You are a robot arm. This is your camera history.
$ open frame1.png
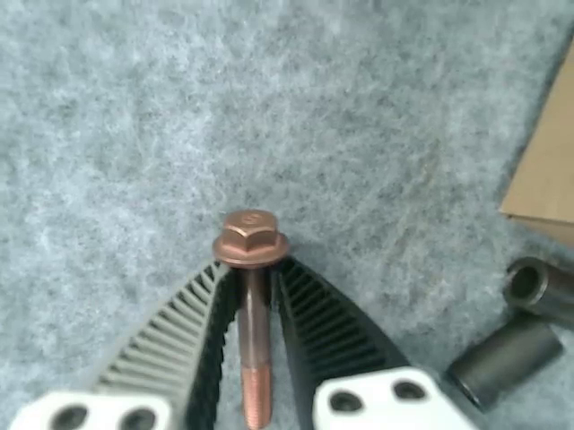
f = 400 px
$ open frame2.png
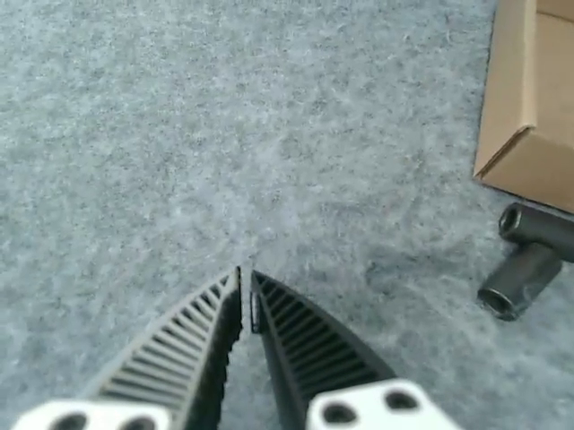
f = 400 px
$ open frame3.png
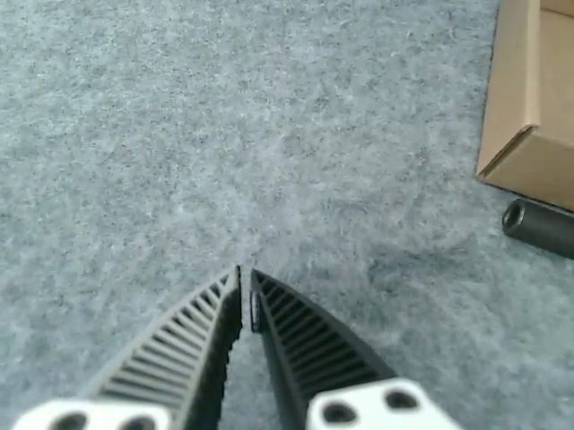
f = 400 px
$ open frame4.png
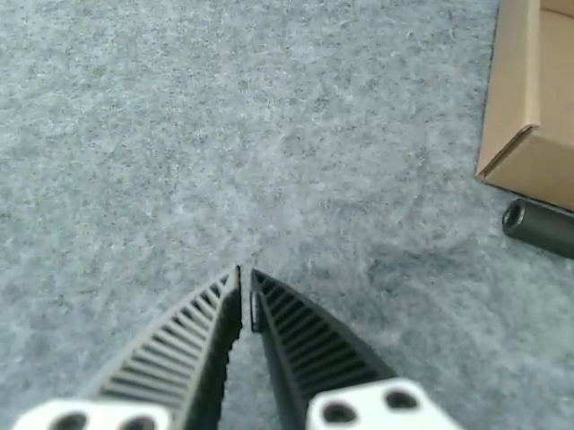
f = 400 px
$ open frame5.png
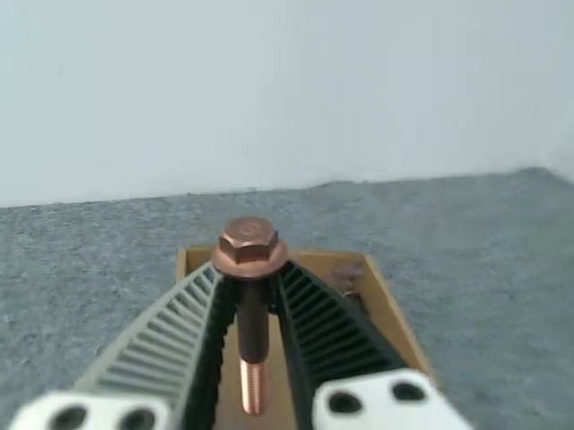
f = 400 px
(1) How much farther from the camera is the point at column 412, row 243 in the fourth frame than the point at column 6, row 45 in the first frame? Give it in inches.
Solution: 2.3 inches
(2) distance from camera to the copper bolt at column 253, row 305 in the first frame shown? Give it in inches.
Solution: ~4.7 inches
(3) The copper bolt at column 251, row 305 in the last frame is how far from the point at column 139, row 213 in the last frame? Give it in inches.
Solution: ~15.2 inches
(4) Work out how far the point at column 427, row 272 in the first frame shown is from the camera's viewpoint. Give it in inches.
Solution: ~5.8 inches
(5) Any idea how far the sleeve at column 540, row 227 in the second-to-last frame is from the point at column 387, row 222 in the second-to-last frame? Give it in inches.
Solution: ~2.6 inches
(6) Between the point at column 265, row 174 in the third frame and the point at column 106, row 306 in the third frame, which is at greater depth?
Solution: the point at column 265, row 174 in the third frame
